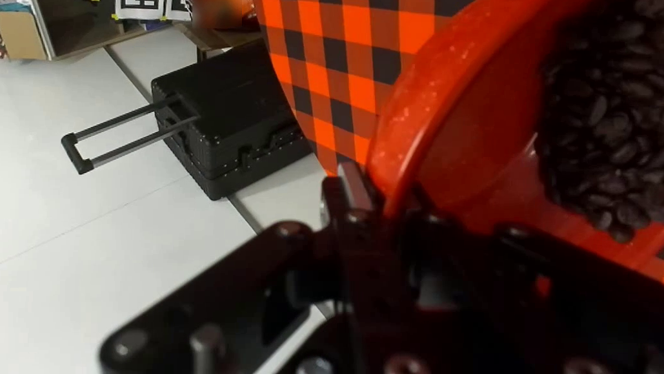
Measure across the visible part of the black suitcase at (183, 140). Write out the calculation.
Actual size ≈ 46.7 cm
Edge pixels: (155, 78), (210, 198)
Apparent size = sqrt((210 - 155)^2 + (198 - 78)^2) = 132 px
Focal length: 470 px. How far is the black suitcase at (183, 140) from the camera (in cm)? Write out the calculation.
Depth = focal length * actual size / apparent size = 470 * 46.7 / 132 = 166.3 cm
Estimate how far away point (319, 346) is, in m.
0.087
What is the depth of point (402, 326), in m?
0.081
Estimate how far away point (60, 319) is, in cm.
135.1
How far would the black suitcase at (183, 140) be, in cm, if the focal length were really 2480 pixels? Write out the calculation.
Depth = focal length * actual size / apparent size = 2480 * 46.7 / 132 = 877.4 cm
